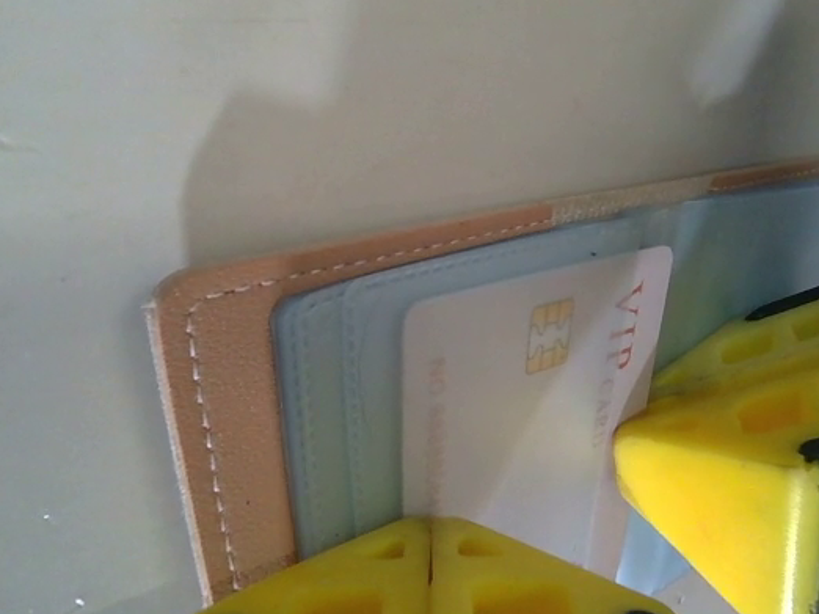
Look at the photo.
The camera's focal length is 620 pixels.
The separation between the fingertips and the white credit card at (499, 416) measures 2.3 cm.
